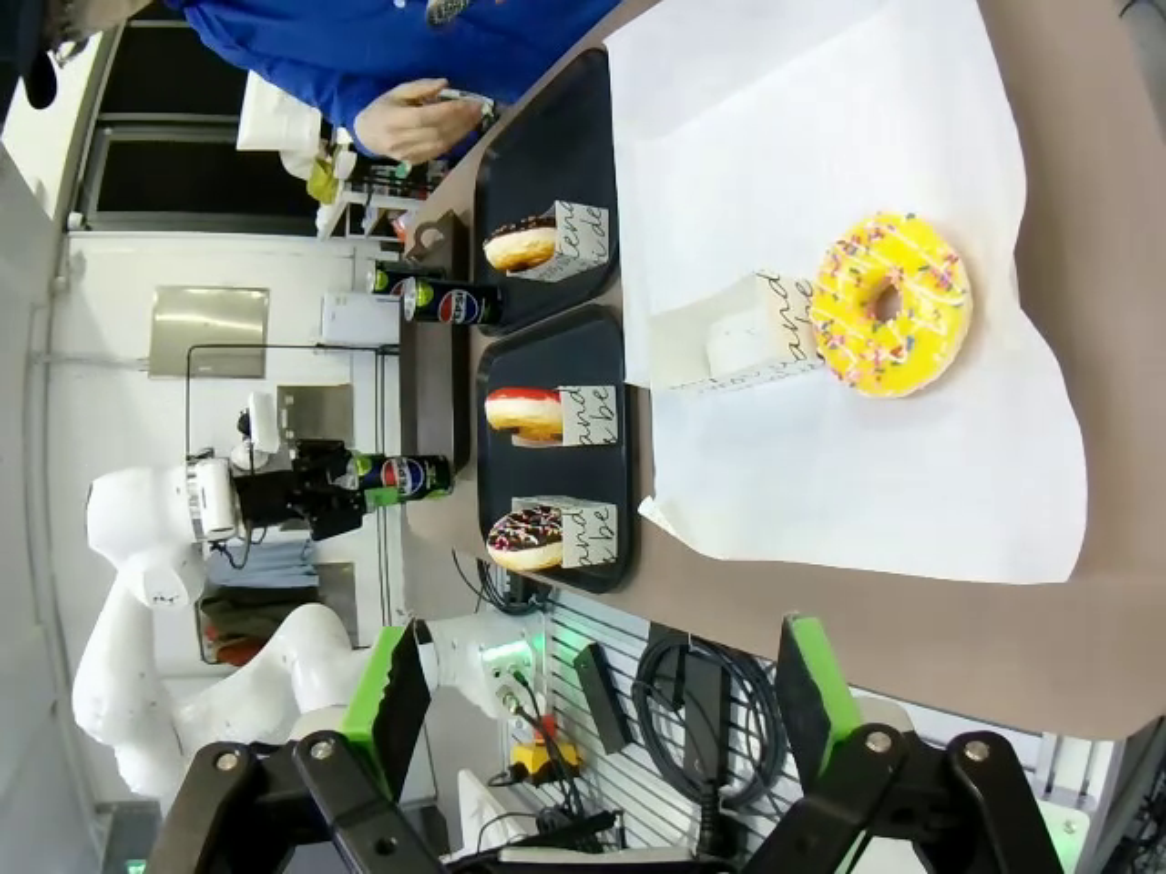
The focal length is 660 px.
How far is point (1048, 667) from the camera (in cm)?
25.6
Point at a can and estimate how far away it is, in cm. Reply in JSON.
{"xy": [443, 301], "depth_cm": 73.1}
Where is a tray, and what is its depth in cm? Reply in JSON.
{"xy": [576, 346], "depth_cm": 63.6}
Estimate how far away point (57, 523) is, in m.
2.939
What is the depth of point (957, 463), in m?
0.293
